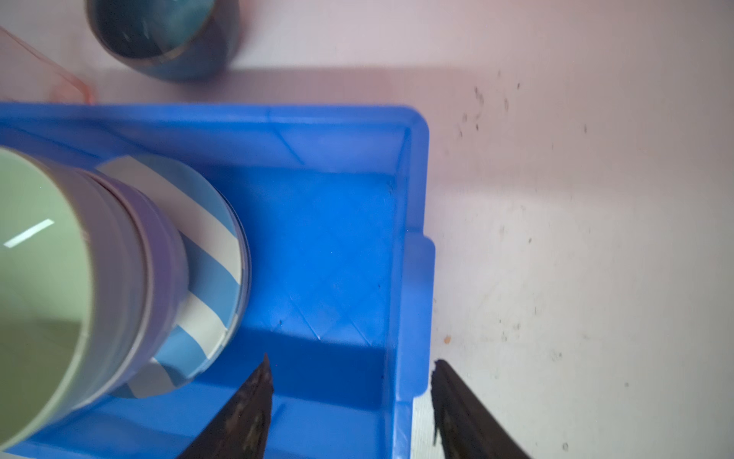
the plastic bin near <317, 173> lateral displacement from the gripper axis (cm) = 3 to the left
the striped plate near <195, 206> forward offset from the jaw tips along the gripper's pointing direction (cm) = 16
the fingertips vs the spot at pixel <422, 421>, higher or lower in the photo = higher
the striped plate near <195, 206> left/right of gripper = left
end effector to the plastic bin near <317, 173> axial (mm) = 202
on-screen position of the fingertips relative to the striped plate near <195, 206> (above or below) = below
